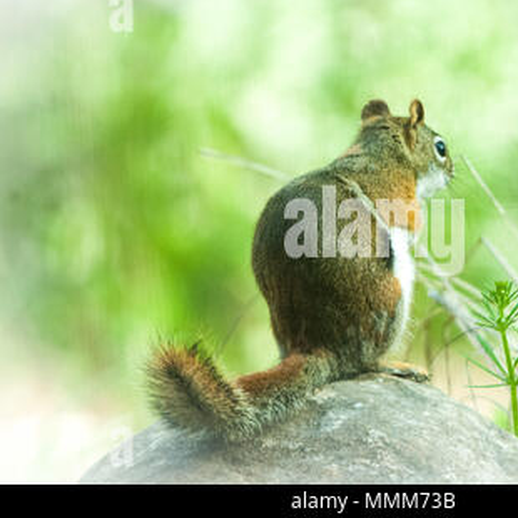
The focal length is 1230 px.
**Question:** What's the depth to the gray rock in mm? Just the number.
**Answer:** 660

